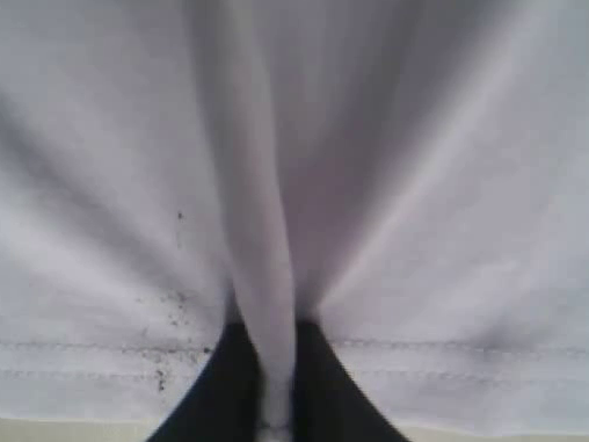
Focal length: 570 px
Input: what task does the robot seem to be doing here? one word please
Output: folding
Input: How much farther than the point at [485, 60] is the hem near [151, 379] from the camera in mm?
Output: 24 millimeters
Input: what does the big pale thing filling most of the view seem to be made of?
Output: thin, soft fabric
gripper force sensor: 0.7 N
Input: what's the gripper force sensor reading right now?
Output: 0.7 N
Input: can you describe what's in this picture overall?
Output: a pale, whitish-lavender piece of cloth fills most of the view, with a stitched edge running along the bottom and a fold coming down the middle. dark gripper fingers are at the bottom centre around the fold. there are some small dark specks on the cloth toward the lower left.
